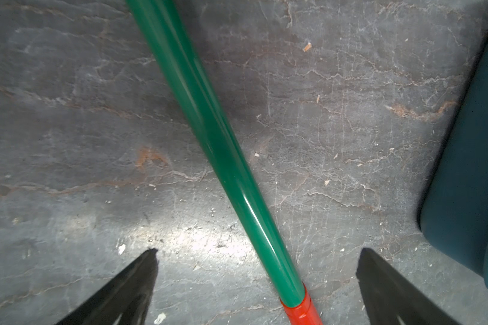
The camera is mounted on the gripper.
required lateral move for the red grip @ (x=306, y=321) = Right.
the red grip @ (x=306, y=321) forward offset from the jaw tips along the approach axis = 2.7cm.
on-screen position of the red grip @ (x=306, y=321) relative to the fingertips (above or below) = Below.
